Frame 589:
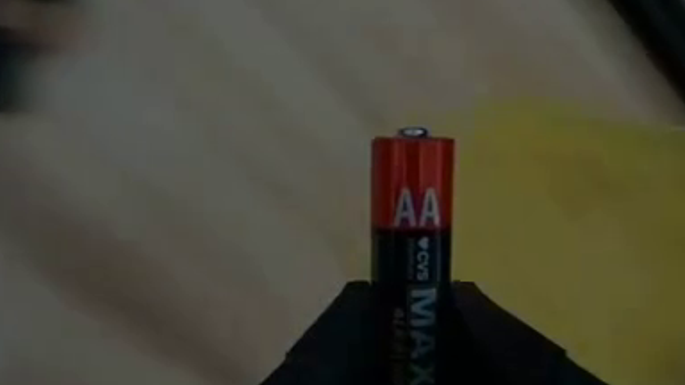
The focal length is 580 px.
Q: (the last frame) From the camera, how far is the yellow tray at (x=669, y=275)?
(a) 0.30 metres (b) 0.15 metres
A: a
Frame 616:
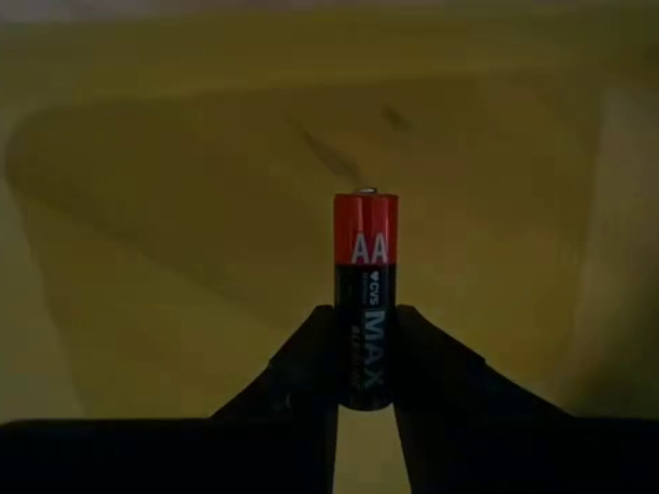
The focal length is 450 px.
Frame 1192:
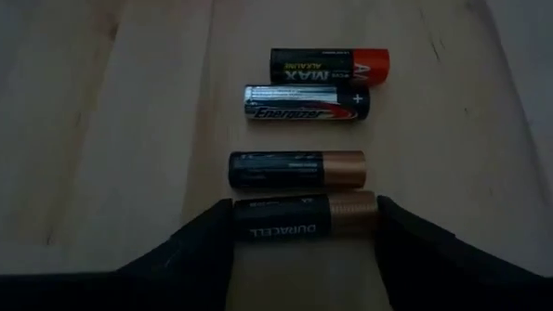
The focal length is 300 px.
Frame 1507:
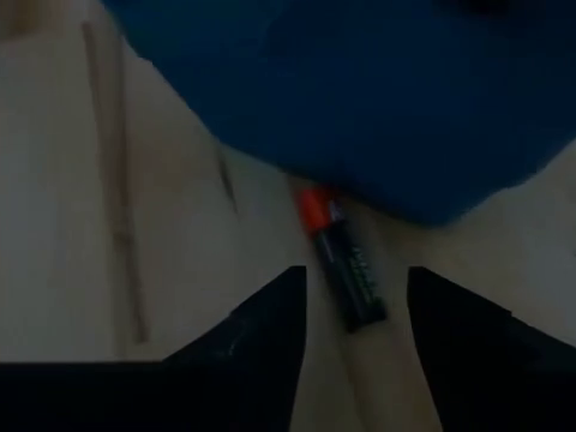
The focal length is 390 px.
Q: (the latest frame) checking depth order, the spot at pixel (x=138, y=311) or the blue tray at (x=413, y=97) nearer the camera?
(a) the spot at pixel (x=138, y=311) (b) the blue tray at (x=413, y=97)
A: b
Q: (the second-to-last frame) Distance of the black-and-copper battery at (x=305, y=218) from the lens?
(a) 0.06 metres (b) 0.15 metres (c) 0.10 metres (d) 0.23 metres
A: c
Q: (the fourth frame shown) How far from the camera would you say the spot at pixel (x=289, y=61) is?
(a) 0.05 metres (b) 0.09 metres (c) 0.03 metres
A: b
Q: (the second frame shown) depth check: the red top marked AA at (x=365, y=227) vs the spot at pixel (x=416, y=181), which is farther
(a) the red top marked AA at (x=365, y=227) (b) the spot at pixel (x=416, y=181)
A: b
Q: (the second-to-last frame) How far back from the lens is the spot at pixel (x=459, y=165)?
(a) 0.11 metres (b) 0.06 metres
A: a
